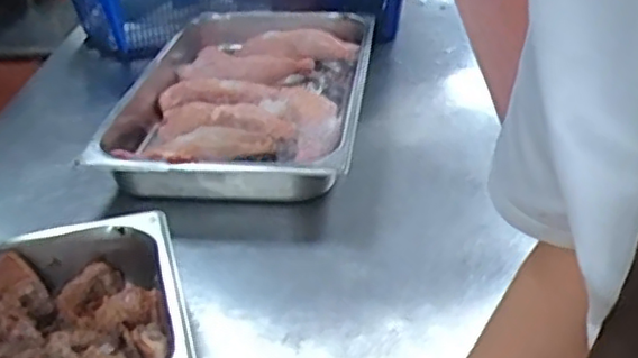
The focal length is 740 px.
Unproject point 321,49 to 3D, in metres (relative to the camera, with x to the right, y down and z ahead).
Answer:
(0.004, -0.205, 1.165)

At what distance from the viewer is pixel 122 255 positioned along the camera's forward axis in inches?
28.96

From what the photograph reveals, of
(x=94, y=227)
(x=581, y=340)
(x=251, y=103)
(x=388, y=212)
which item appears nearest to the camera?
(x=581, y=340)

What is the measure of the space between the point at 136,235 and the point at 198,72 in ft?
1.437

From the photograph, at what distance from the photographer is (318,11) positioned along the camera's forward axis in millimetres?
1170

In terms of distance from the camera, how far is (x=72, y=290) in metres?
0.703

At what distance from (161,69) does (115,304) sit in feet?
1.607

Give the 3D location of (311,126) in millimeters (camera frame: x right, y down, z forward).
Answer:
(-10, -70, 969)

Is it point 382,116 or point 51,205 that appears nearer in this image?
point 51,205

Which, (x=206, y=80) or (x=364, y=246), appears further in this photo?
(x=206, y=80)

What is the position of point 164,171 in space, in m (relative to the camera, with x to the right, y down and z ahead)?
(-0.174, -0.009, 0.829)

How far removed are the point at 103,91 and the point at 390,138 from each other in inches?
18.26

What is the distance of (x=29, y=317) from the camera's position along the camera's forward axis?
2.225ft

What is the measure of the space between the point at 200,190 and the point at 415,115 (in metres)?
0.350

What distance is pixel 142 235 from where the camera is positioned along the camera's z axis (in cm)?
72.4

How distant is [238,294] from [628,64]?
1.752ft

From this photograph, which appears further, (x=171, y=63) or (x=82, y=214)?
(x=171, y=63)

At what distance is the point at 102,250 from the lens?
740mm

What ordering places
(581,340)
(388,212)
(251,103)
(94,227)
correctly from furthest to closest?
1. (251,103)
2. (388,212)
3. (94,227)
4. (581,340)

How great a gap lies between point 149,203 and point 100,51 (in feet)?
1.322

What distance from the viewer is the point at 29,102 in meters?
1.050

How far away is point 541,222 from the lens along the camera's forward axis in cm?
38.9

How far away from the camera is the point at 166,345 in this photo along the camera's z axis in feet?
1.994
